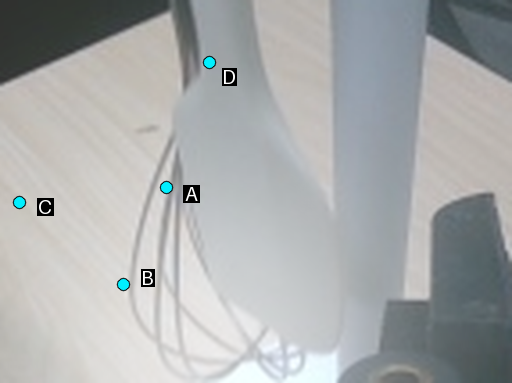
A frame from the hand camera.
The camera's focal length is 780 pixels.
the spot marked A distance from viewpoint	514 millimetres
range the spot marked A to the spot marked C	86 millimetres
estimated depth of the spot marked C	519 millimetres
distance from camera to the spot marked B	462 millimetres
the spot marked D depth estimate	129 millimetres
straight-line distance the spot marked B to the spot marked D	347 millimetres
